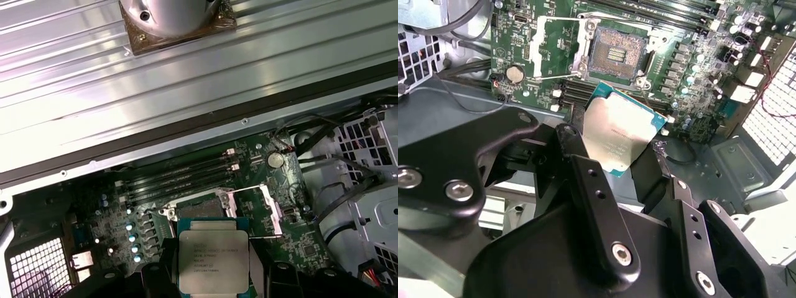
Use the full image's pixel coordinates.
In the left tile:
camera to the cpu at pixel (213, 260) distance pls
Round it. Tell me briefly. Answer: Its depth is about 15 cm.
ok so the point at (186, 27) and the point at (375, 96), which one is further away from the camera in this shot
Tell me briefly. Answer: It would be the point at (186, 27).
Would you say the point at (18, 219) or the point at (343, 69) is farther from the camera? Tell me briefly. Answer: The point at (343, 69) is further away.
